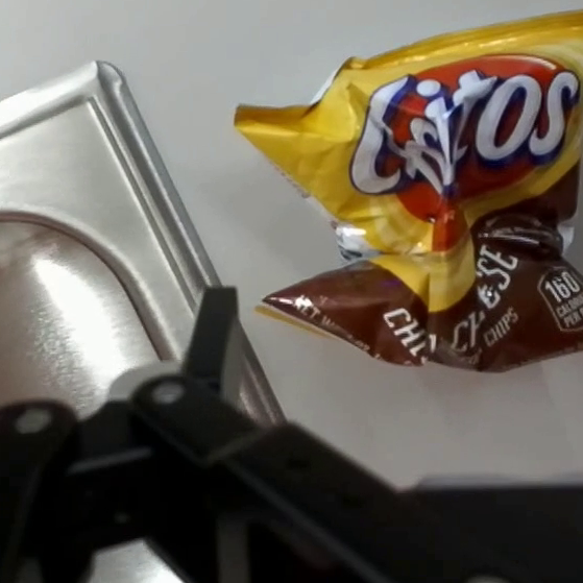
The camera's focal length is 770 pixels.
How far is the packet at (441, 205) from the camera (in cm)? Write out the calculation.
Actual size ≈ 10.0 cm
Edges: (418, 43), (466, 368)
Apparent size = √((466 - 418)² + (368 - 43)²) = 329 px
Distance = focal length × actual size / apparent size = 770 × 10.0 / 329 = 23.4 cm
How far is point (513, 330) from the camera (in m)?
0.221
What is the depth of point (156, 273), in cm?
28.5
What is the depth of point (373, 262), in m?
0.232
